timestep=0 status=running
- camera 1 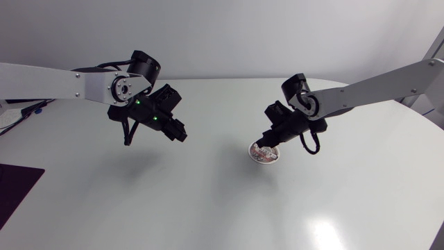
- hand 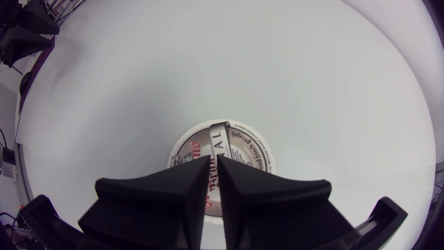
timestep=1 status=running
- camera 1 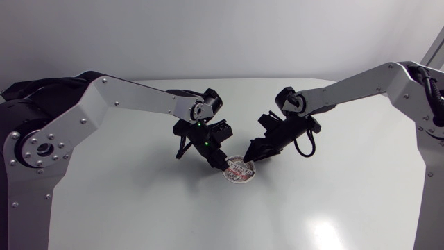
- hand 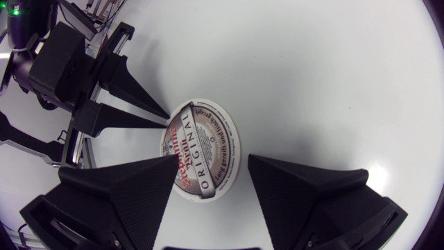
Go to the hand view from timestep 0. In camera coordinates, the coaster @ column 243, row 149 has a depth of 14.4 centimeters.
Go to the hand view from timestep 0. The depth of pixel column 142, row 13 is 23.7 centimeters.
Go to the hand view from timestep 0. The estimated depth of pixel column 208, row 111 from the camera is 15.8 centimeters.
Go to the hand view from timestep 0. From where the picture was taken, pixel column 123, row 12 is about 25.6 centimeters away.
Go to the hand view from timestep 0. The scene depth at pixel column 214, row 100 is 16.2 centimeters.
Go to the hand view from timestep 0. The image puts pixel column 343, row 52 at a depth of 17.1 centimeters.
